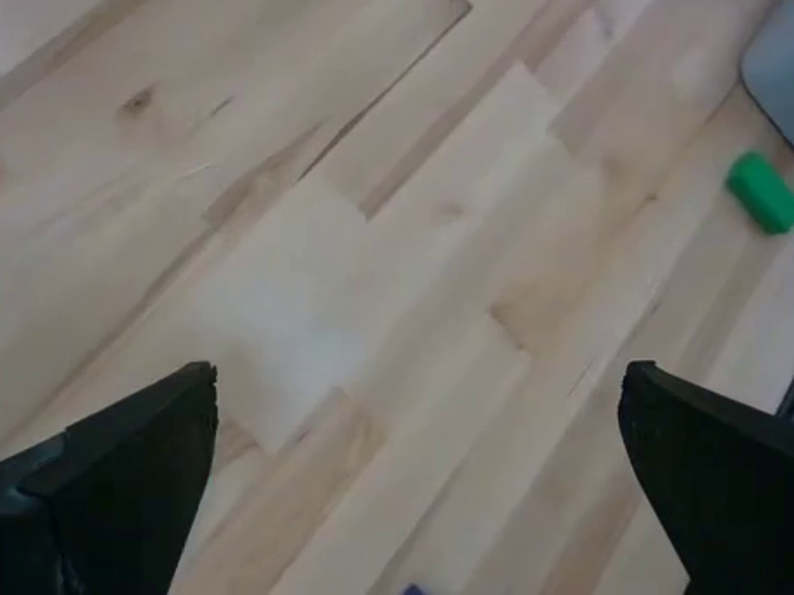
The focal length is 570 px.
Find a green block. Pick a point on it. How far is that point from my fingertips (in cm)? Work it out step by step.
Where the fingertips would meet: at (422, 385), depth ≈ 11.0 cm
Green block: at (773, 206), depth ≈ 41.5 cm
Forward = object depth - fingertip depth = 41.5 - 11.0 = 30.5 cm
Right of the fingertips ≈ 29.0 cm
Down from the fingertips ≈ -7.9 cm
Distance = sqrt(forward^2 + right^2 + down^2) = sqrt(30.5^2 + 29.0^2 + (-7.9)^2) = 42.8 cm
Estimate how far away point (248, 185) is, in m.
0.297
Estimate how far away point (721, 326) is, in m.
0.404
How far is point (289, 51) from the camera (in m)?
0.312
